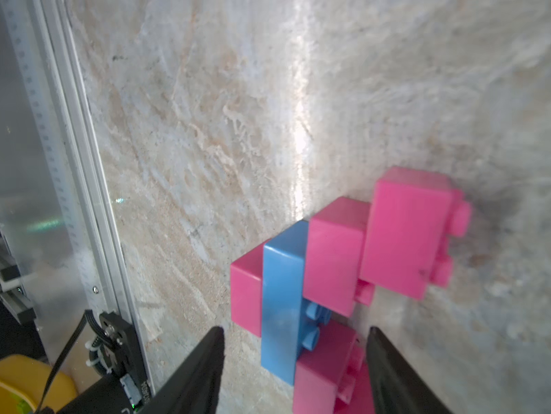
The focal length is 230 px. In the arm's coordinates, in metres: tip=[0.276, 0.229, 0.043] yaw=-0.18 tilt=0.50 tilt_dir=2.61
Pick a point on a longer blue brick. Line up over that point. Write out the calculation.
Longer blue brick: at (281, 287)
Spot straight below the gripper: (300, 339)
Error right in the image ~ -0.009 m
Error up in the image ~ 0.020 m
Image right, in the arm's axes = (cos(yaw), sin(yaw)) = (cos(-0.18), sin(-0.18)) = (0.984, -0.179)
Image up, in the arm's axes = (-sin(yaw), cos(yaw)) = (0.179, 0.984)
Move = error right * image right + error up * image up = -0.009 * (0.984, -0.179) + 0.020 * (0.179, 0.984) = (-0.005, 0.021) m
Target = tip + move = (0.276, 0.229) + (-0.005, 0.021) = (0.271, 0.250) m
Length of the move = sqrt((-0.005)**2 + 0.021**2) = 0.022 m
Already lined up (within 0.02 m)? 0.022 >= 0.02, so no
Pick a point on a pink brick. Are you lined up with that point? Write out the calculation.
Pink brick: at (326, 370)
Spot straight below the gripper: (300, 339)
Error right in the image ~ 0.010 m
Error up in the image ~ -0.012 m
Image right, in the arm's axes = (cos(yaw), sin(yaw)) = (cos(-0.18), sin(-0.18)) = (0.984, -0.179)
Image up, in the arm's axes = (-sin(yaw), cos(yaw)) = (0.179, 0.984)
Move = error right * image right + error up * image up = 0.010 * (0.984, -0.179) + (-0.012) * (0.179, 0.984) = (0.008, -0.014) m
Target = tip + move = (0.276, 0.229) + (0.008, -0.014) = (0.284, 0.215) m
Length of the move = sqrt(0.008**2 + (-0.014)**2) = 0.016 m
Lined up (within 0.02 m)? 0.016 < 0.02, so yes
